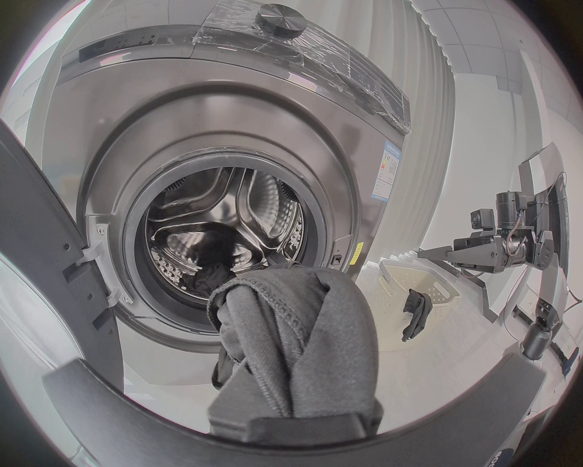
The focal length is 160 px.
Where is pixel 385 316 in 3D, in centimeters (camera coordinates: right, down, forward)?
(36.1, 32.0, 50.4)

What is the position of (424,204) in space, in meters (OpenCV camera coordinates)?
(1.479, -0.314, 1.417)

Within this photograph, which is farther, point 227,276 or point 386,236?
point 386,236

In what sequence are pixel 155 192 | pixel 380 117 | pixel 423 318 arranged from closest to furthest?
1. pixel 155 192
2. pixel 380 117
3. pixel 423 318

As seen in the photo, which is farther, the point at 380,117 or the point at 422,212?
the point at 422,212

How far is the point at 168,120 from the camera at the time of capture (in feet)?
0.371

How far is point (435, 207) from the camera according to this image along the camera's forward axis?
1.703 metres

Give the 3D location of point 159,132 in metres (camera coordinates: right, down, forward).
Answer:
(-0.135, -0.104, 0.114)

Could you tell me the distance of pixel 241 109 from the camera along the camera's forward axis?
139 mm

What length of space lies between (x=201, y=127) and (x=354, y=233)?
11.55 inches

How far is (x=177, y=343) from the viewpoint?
0.231 metres

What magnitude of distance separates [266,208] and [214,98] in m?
0.403

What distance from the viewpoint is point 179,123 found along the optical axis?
0.395ft

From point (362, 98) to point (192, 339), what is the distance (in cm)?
51.1

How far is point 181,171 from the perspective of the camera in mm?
139

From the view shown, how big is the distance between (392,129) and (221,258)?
0.599 meters

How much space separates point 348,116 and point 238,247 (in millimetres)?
498

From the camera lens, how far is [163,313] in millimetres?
197

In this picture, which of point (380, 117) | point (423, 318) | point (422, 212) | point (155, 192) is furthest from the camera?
point (422, 212)

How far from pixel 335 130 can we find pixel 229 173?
0.326 m

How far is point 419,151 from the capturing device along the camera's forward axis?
0.995 meters

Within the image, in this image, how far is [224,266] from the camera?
0.485 metres

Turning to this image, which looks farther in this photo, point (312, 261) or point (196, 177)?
point (196, 177)
